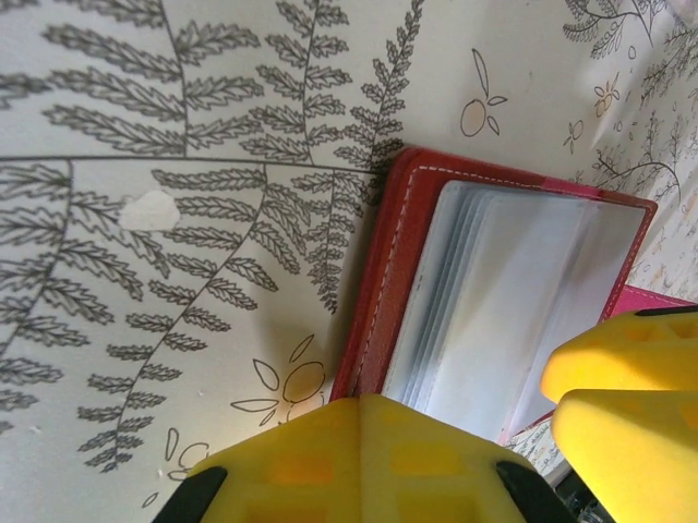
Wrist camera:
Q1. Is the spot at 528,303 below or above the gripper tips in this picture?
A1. above

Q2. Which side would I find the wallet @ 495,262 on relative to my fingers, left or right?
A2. right

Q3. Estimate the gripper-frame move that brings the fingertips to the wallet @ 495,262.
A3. 3.0 cm right, 3.0 cm up and 1.7 cm forward

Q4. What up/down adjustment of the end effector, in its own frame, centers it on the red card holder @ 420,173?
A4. 5.3 cm up

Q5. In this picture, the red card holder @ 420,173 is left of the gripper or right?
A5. right

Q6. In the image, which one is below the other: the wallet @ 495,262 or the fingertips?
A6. the fingertips

